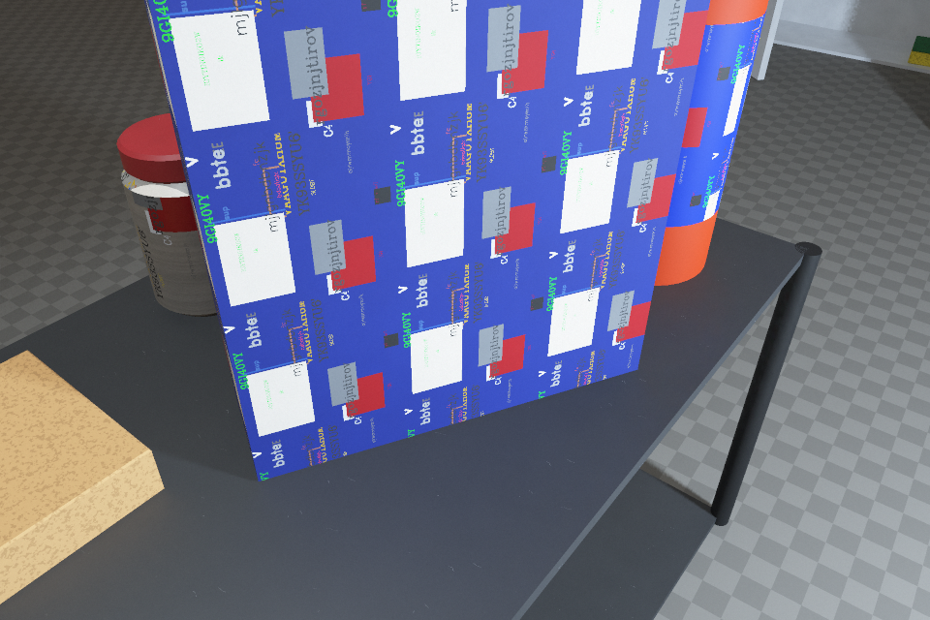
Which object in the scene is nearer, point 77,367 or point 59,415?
point 59,415

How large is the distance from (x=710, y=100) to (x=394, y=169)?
0.639 feet

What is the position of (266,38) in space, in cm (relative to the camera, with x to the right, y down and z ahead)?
(-5.9, -8.0, 22.7)

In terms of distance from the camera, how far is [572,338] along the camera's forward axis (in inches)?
14.01

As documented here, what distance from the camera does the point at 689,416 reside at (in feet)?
2.438

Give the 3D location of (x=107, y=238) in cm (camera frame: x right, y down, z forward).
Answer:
(-46.2, -9.2, 98.7)

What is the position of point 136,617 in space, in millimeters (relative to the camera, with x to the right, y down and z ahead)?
(-120, 112, 279)

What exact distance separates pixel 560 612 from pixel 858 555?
0.835 feet

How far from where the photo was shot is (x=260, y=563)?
0.976 feet

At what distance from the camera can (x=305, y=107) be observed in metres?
0.243

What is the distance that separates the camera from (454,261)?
0.992 feet

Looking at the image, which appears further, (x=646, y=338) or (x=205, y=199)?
(x=646, y=338)

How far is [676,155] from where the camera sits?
1.040ft

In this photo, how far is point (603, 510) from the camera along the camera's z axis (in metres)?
0.325

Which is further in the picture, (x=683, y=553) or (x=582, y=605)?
(x=683, y=553)

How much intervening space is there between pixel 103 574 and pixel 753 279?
0.371 m

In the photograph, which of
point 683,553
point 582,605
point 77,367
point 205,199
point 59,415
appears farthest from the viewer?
point 683,553

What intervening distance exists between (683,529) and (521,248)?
0.407m

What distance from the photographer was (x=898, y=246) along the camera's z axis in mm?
994

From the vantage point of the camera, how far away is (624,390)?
37.8cm

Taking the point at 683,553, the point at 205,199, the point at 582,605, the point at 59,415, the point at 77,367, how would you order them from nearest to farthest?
the point at 205,199 → the point at 59,415 → the point at 77,367 → the point at 582,605 → the point at 683,553

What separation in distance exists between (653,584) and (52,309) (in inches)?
27.75

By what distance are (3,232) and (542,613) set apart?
85.3 centimetres
